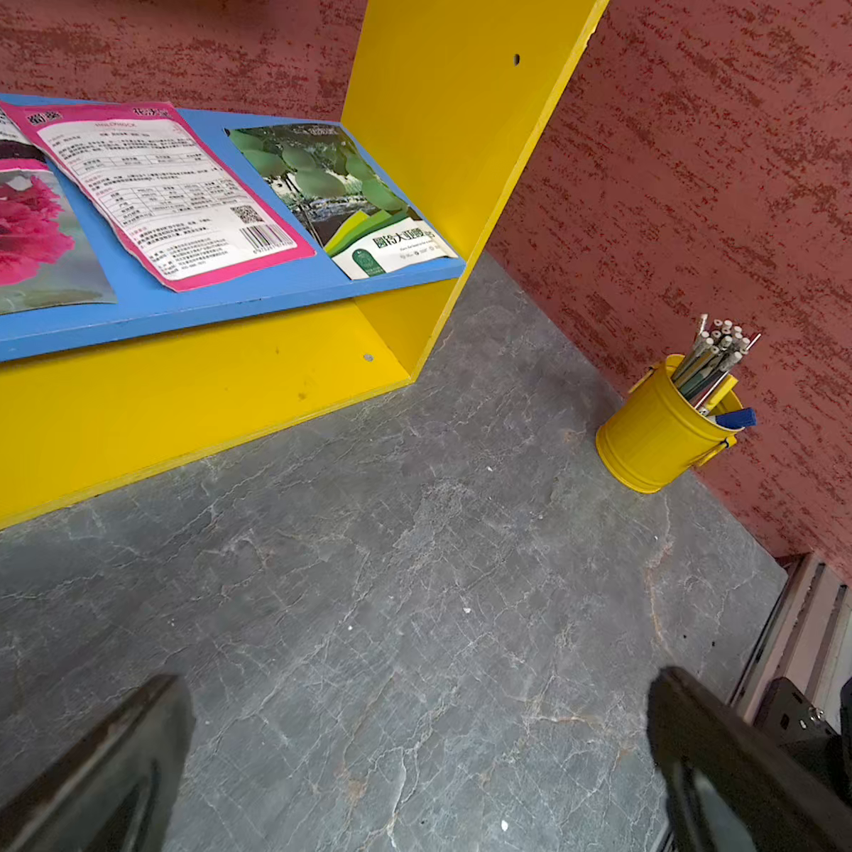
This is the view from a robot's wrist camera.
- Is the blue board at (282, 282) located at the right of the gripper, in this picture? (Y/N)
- N.
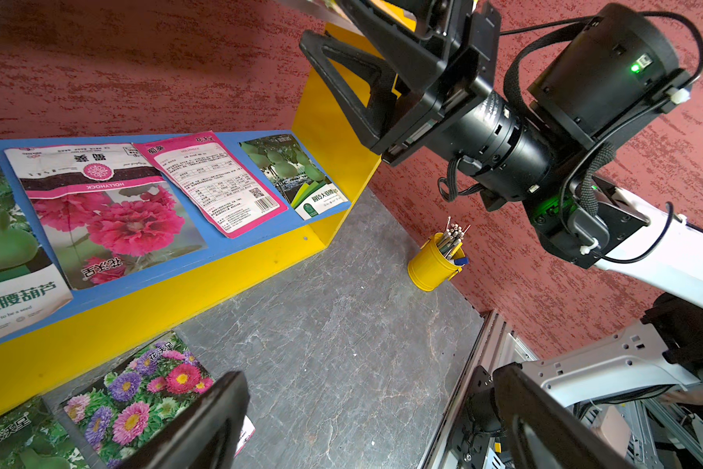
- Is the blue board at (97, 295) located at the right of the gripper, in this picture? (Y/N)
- N.
